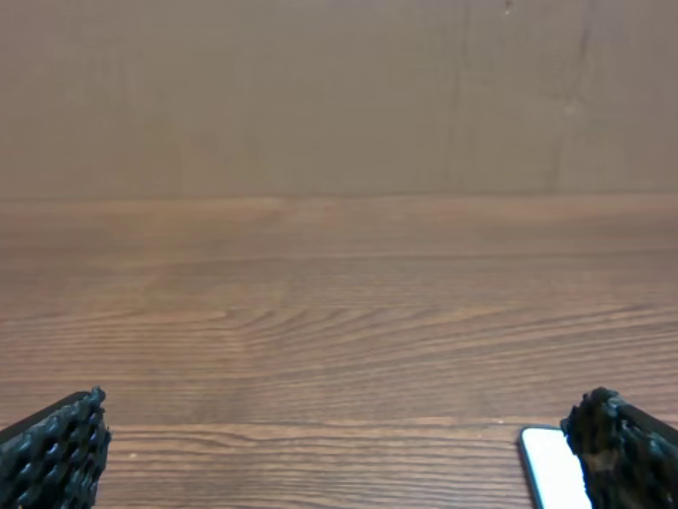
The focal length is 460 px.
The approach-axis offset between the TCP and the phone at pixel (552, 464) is 116 millimetres.
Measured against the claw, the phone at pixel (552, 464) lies right.
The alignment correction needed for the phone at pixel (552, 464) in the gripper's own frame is 134 millimetres right and 156 millimetres down.
